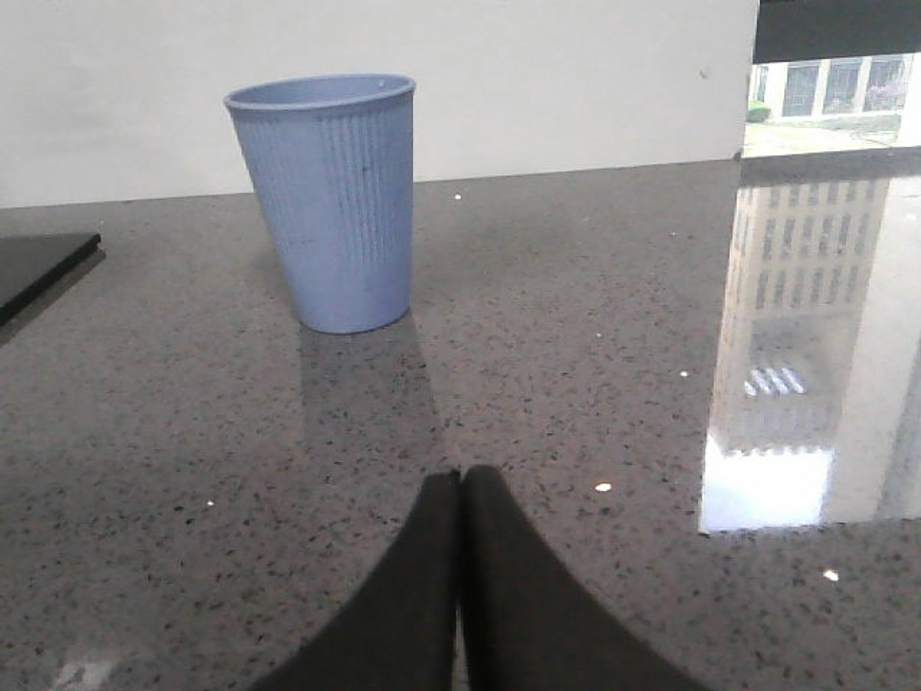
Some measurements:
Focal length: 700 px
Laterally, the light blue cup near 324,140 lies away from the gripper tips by 54 millimeters to the left.
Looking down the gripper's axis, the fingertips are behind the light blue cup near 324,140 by 193 millimeters.
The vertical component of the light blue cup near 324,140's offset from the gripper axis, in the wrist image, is 43 millimeters up.
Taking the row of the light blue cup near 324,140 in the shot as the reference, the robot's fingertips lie below it.
